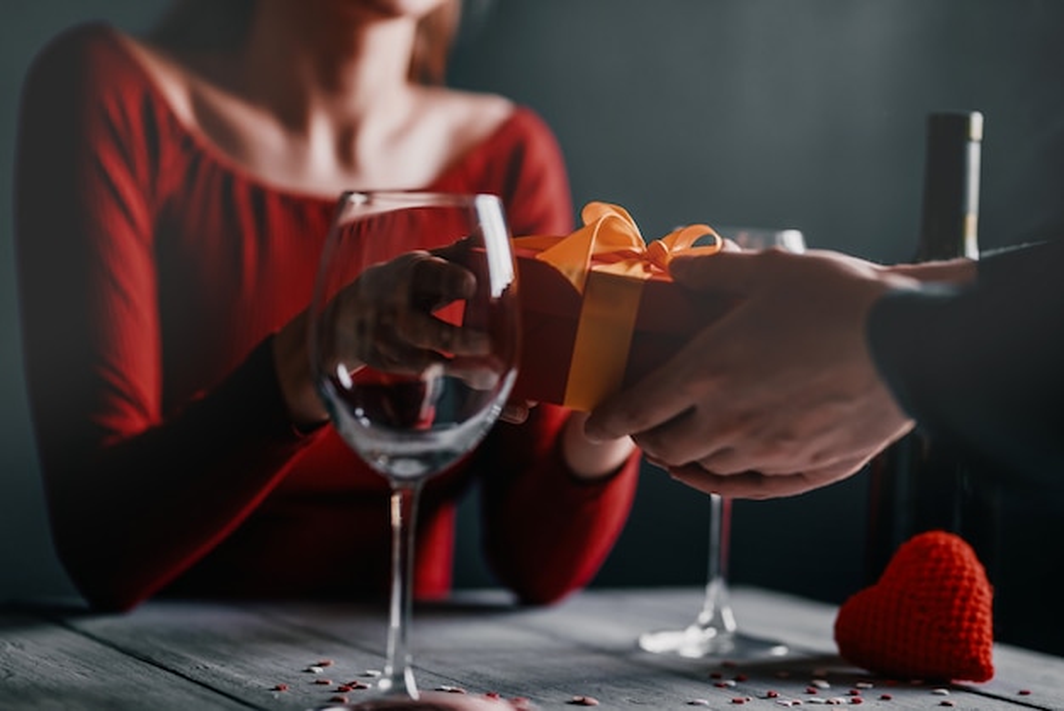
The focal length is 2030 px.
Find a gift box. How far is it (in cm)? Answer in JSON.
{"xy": [604, 307], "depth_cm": 92.6}
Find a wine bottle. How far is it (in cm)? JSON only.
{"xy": [916, 456], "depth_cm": 112.6}
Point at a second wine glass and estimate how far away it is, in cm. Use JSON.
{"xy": [718, 601], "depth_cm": 113.7}
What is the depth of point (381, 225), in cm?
81.5
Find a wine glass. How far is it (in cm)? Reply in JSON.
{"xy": [410, 356], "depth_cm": 80.9}
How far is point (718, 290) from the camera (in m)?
0.922
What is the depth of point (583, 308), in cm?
92.5
